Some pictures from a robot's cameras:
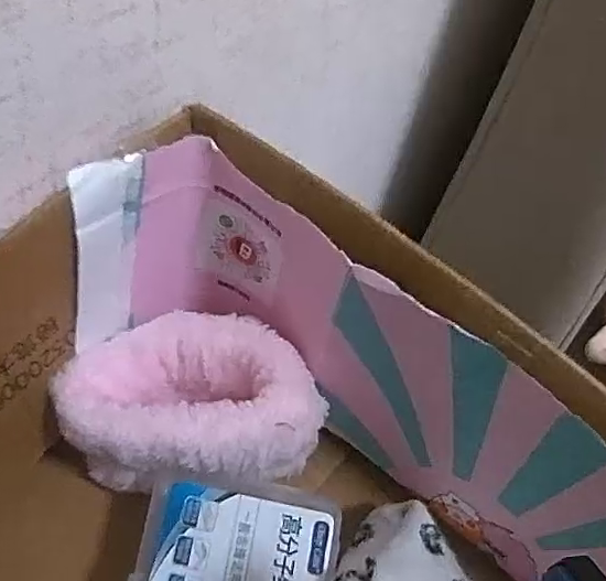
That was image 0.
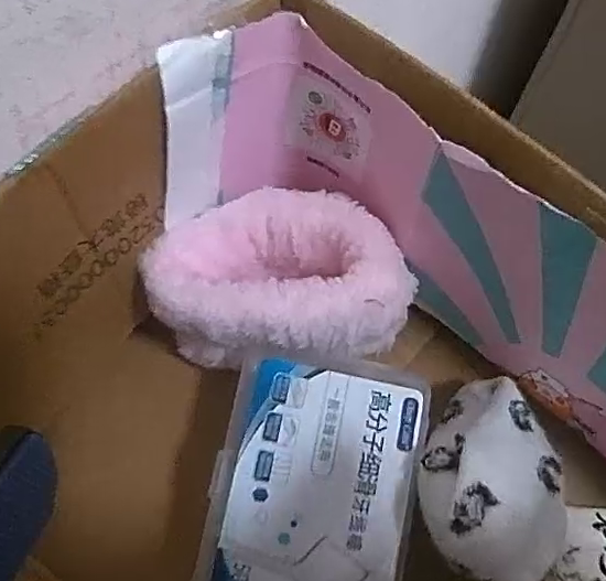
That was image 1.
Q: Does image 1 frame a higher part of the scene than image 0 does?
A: no
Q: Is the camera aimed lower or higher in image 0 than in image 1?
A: higher
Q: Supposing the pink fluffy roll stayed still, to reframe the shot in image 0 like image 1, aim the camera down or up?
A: down
